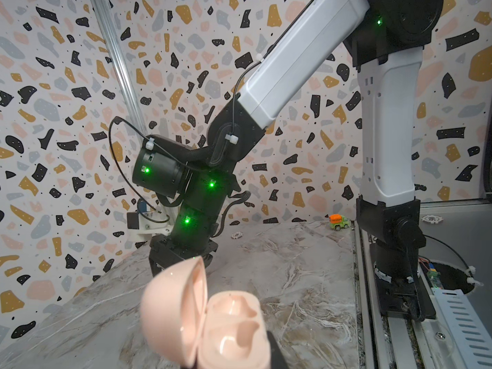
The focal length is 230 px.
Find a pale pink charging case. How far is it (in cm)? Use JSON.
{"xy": [194, 330], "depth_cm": 7.1}
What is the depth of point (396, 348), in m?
0.318
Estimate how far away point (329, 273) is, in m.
0.488
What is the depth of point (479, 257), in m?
0.422
